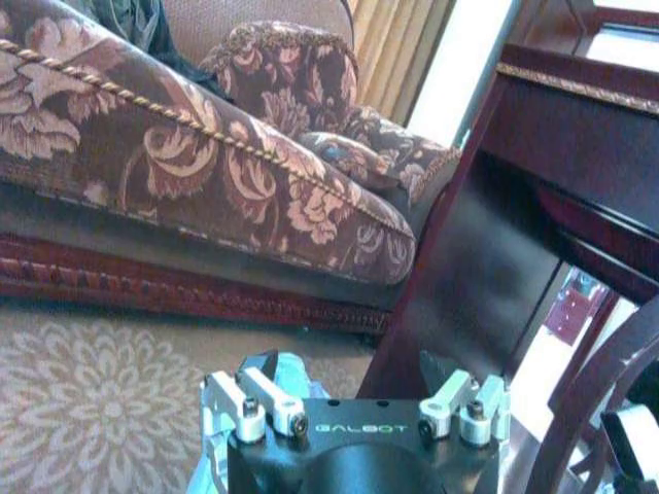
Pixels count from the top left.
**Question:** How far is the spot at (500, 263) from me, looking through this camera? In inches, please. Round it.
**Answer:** 40 in

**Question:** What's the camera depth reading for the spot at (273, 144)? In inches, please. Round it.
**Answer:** 31 in

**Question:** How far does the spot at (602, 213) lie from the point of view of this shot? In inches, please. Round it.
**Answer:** 22 in

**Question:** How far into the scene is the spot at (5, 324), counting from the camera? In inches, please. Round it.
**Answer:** 26 in

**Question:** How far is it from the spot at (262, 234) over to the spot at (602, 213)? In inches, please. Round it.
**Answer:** 26 in

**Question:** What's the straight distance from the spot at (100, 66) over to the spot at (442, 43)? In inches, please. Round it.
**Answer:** 113 in

